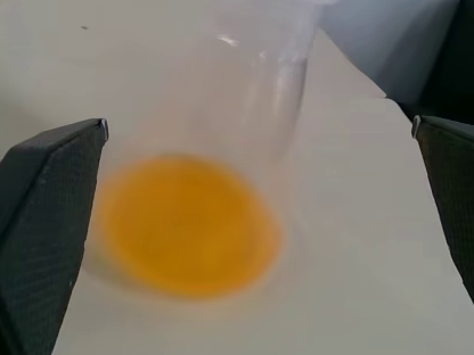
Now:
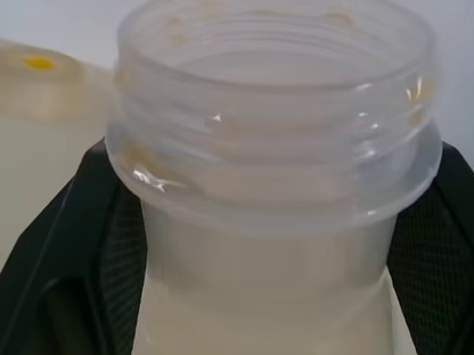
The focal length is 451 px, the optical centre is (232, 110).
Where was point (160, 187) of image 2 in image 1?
moved
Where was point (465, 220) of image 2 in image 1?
on the gripper
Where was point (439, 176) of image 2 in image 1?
on the gripper
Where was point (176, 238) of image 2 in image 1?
moved
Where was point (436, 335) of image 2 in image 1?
on the gripper
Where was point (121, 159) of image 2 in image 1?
moved
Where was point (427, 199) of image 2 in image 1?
on the gripper
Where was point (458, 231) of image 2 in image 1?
on the gripper
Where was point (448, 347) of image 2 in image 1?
on the gripper
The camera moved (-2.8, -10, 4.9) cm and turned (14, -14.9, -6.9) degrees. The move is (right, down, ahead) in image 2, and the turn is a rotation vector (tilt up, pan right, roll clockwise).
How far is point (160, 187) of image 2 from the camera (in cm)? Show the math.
In image 1: it moved, so can't triangulate
Depth by eye ≈ 6.8 cm
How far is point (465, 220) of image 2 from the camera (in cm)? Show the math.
In image 1: it moves with the camera, so can't triangulate
Depth by eye ≈ 6.3 cm
